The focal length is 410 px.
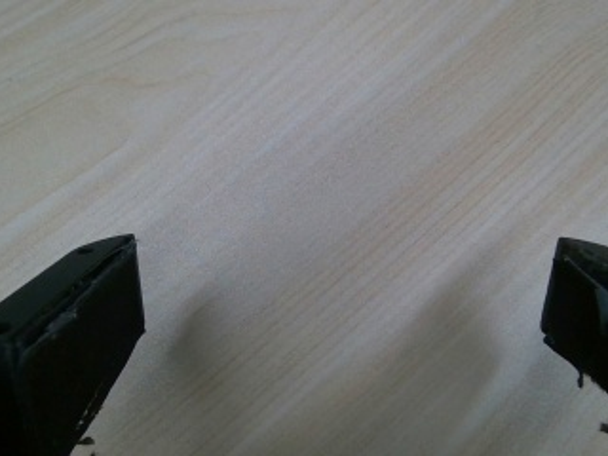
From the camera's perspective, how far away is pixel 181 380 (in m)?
0.107

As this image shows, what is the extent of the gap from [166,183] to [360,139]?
0.197ft

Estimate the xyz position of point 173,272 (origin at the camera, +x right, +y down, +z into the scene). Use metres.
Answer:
(-0.036, 0.012, 0.115)

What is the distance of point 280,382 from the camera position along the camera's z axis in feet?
0.349

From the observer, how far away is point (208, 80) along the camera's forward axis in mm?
133

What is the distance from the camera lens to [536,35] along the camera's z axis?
13.8cm

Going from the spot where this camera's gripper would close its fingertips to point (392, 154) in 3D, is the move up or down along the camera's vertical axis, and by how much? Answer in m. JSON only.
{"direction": "up", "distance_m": 0.030}

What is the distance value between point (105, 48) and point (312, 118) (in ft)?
0.243

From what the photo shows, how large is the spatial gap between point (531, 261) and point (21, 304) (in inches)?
4.69

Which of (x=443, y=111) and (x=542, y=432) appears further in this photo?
(x=443, y=111)

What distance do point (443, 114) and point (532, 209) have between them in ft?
0.128

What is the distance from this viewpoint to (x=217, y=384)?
10.6cm

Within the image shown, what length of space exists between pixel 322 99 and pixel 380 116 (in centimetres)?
1.9

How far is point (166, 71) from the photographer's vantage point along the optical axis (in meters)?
0.134

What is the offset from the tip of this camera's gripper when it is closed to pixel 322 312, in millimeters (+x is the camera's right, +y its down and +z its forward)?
(-5, 15, -2)

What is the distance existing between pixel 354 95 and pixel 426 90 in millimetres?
23

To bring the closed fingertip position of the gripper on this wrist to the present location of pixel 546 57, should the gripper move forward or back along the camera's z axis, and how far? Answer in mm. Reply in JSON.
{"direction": "forward", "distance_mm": 22}

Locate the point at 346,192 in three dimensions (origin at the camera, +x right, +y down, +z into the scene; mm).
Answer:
(13, -10, 122)

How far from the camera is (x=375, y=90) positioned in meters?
0.132

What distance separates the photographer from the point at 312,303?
0.112 meters

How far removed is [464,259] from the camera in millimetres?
116

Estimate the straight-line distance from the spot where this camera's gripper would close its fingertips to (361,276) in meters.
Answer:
0.009

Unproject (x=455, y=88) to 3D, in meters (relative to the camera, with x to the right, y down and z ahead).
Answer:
(0.048, -0.045, 0.132)
